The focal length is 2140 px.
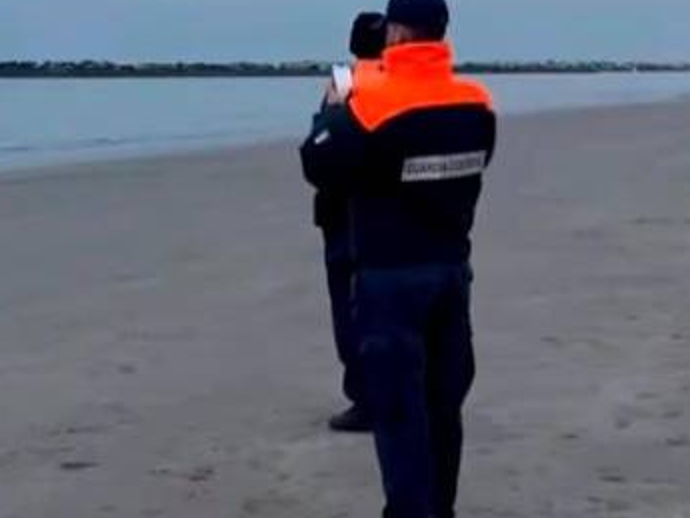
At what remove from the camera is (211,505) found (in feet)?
24.3

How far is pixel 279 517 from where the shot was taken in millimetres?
7246

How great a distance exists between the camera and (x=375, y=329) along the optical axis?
6.47 metres

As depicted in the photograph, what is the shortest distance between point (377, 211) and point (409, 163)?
0.19 meters

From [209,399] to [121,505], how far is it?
2018mm

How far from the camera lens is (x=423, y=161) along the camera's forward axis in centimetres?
633

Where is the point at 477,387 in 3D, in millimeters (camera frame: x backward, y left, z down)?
(-9621, -595, 577)

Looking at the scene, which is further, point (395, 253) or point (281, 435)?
point (281, 435)

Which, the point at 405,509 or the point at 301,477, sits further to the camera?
the point at 301,477

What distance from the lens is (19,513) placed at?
7.33 meters

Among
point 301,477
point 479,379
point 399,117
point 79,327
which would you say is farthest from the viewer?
point 79,327

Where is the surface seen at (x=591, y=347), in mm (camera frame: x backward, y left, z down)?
(-10658, -1230, 440)

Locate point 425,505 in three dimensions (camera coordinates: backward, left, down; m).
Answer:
(-6.50, -0.24, 0.75)

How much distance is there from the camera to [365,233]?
644 cm

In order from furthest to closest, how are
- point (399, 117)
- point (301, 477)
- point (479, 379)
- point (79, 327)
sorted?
1. point (79, 327)
2. point (479, 379)
3. point (301, 477)
4. point (399, 117)

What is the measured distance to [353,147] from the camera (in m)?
6.29

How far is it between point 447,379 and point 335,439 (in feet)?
6.17

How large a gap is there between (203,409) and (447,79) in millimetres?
3135

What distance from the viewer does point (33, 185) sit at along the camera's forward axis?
82.8 ft

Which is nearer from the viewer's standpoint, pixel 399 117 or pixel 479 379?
pixel 399 117

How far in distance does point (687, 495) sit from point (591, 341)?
342 cm

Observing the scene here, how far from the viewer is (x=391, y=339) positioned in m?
6.45

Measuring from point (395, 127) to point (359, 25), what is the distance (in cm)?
175
